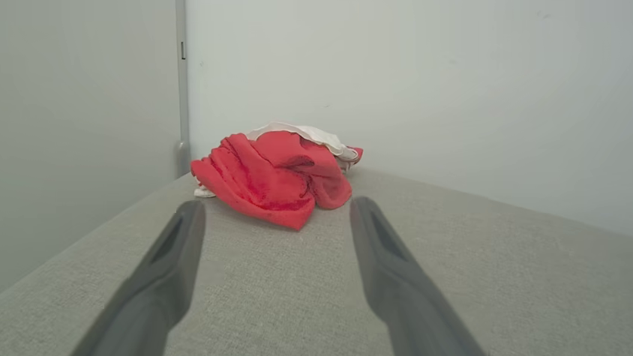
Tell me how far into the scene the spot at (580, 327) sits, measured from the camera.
~29.8 cm.
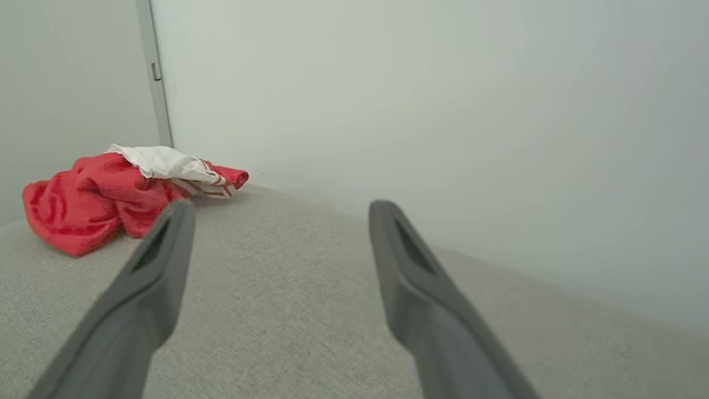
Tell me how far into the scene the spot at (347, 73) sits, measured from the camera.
~64.0 cm.
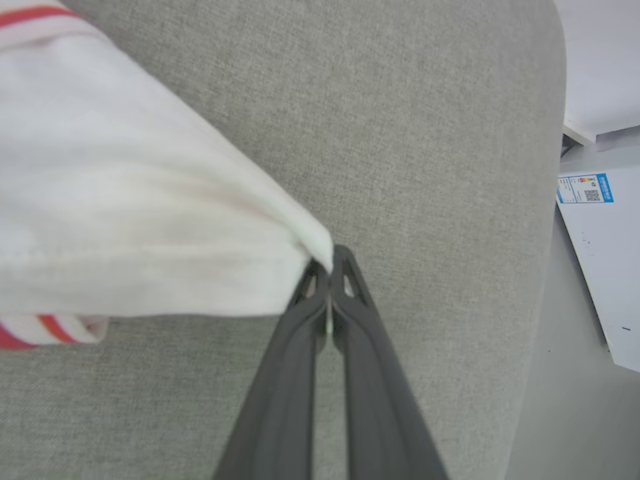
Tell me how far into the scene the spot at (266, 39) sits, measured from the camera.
~14.2 cm.
